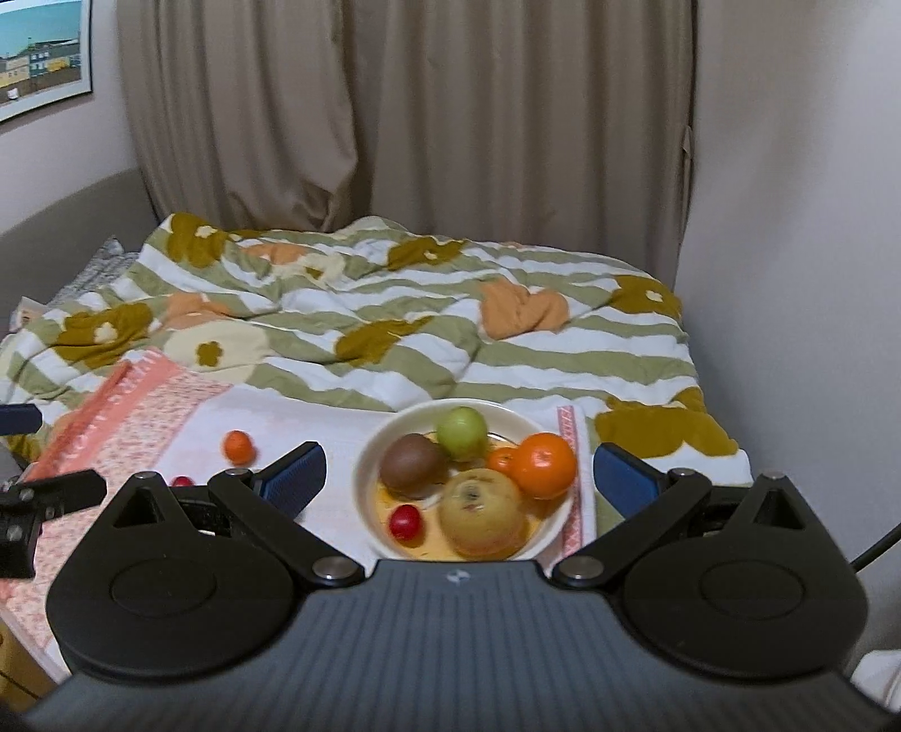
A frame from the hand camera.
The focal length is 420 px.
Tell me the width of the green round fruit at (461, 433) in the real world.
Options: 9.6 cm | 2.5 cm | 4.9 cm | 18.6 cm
4.9 cm
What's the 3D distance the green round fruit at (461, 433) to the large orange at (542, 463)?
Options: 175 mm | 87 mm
87 mm
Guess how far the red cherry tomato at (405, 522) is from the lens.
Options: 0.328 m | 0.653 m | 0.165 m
0.328 m
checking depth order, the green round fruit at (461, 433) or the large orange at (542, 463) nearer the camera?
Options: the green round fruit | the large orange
the large orange
